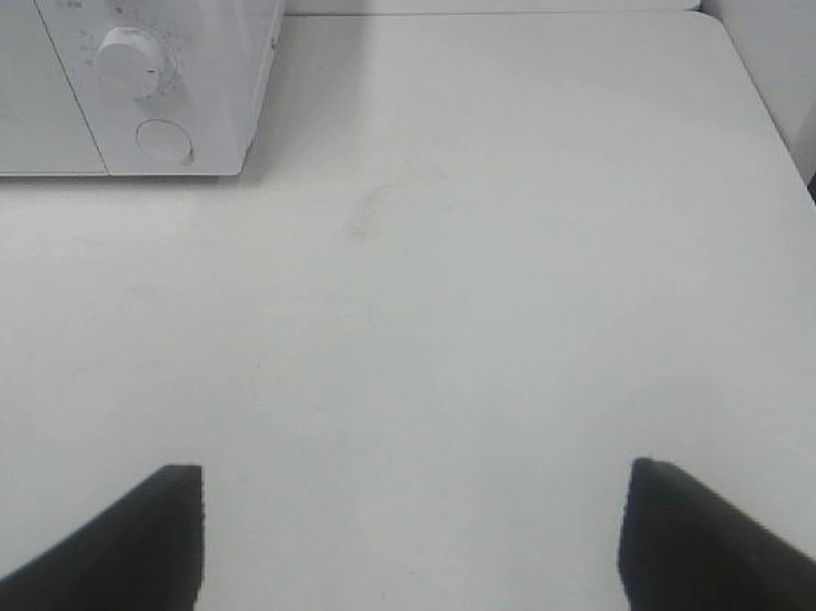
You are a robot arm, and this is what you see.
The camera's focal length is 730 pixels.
Looking through the camera, the round button seen at <163, 140> is about 46.6 cm away.
The width across the round button seen at <163, 140> works out to 3.3 cm.
